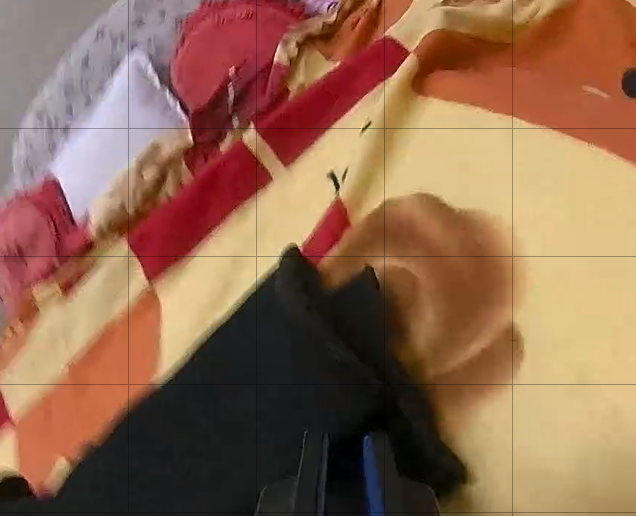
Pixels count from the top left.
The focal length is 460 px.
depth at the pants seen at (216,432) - 17 cm
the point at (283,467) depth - 14 cm
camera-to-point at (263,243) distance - 29 cm
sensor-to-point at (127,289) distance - 35 cm
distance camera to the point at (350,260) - 22 cm
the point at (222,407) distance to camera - 17 cm
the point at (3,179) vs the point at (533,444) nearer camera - the point at (533,444)
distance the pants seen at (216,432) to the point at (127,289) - 22 cm
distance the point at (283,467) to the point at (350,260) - 11 cm
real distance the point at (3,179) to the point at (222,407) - 154 cm
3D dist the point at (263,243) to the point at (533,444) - 22 cm
